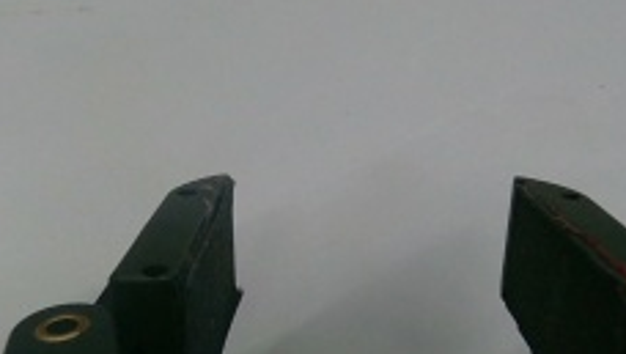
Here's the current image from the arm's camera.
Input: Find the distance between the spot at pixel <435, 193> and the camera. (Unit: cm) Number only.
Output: 14.3
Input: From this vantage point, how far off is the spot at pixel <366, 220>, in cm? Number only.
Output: 13.8
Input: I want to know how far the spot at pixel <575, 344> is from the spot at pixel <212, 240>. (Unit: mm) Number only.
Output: 52
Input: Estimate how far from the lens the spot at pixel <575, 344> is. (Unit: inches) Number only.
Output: 3.1
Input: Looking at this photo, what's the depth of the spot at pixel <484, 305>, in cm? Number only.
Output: 12.5
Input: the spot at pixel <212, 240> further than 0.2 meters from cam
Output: Nope
